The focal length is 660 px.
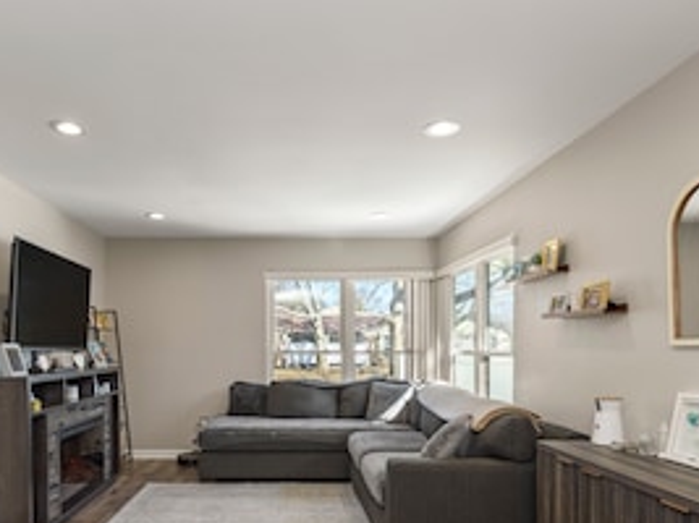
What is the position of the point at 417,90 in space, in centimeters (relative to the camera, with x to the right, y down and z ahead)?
(32, -76, 320)

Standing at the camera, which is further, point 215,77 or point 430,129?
point 430,129

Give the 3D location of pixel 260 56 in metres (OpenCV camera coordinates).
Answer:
(-0.36, -0.80, 2.83)

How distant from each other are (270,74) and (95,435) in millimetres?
3846

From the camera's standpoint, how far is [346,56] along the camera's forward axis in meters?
2.84

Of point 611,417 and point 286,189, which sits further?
point 286,189

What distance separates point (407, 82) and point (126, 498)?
3947 millimetres

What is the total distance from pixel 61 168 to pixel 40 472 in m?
2.00

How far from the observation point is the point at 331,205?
18.5 feet

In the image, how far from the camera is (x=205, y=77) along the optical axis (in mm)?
3040

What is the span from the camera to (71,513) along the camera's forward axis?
4.57 metres

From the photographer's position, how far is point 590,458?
2650mm

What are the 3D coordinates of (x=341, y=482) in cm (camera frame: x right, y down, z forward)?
(-7, 205, 578)

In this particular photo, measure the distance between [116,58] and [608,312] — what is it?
8.42 feet

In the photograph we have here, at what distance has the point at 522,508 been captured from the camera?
339 cm

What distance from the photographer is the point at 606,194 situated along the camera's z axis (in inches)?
140

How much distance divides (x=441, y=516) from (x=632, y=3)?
99.1 inches

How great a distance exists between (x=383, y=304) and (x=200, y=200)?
8.96 feet

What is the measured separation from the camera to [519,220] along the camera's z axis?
482cm

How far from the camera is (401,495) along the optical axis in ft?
11.2

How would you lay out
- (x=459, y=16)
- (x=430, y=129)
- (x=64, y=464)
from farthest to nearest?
1. (x=64, y=464)
2. (x=430, y=129)
3. (x=459, y=16)

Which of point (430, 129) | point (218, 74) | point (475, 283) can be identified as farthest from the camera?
point (475, 283)

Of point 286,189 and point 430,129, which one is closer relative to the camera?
point 430,129
